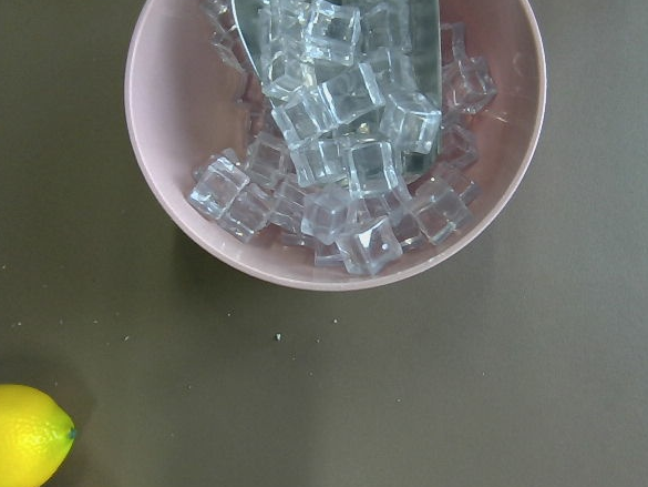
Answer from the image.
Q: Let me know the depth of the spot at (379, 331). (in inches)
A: It's roughly 12.9 inches from the lens.
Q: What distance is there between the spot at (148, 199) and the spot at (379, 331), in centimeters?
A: It comes to 17.6 centimeters.
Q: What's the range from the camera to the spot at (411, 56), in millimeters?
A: The camera is 257 millimeters from the spot at (411, 56).
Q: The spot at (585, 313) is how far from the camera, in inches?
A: Depth: 12.6 inches.
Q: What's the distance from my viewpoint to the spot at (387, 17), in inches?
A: About 10.0 inches from the camera.
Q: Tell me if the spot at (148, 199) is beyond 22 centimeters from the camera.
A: yes
